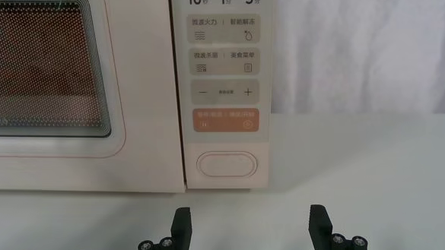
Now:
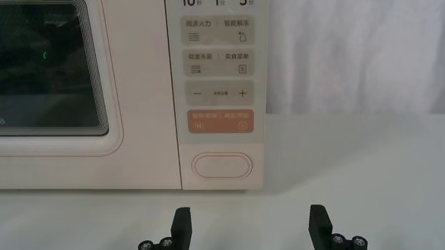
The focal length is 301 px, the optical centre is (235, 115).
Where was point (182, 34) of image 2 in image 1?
[188, 33]
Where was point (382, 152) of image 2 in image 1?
[386, 151]
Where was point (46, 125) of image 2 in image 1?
[51, 123]
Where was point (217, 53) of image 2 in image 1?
[223, 52]
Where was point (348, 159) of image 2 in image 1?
[352, 158]
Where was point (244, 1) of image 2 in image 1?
[250, 0]
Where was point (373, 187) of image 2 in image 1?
[377, 186]
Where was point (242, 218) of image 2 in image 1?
[247, 217]
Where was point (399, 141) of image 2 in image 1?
[403, 141]
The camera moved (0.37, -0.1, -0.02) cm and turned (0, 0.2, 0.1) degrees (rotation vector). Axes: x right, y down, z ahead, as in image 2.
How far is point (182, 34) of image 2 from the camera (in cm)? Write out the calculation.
In image 1: (188, 33)
Lens distortion: small
With the camera's turn undone = (188, 33) rotated by (0, -0.2, -0.1) degrees = (187, 33)
Parallax in x = 187 - 182 = 5 px, too small to triangulate
Estimated depth ≈ 23.8 cm
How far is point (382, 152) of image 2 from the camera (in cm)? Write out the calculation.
In image 1: (386, 151)
Lens distortion: small
With the camera's turn undone = (386, 151) rotated by (0, -0.2, -0.1) degrees = (385, 151)
Parallax in x = 385 - 382 = 3 px, too small to triangulate
Estimated depth ≈ 39.1 cm
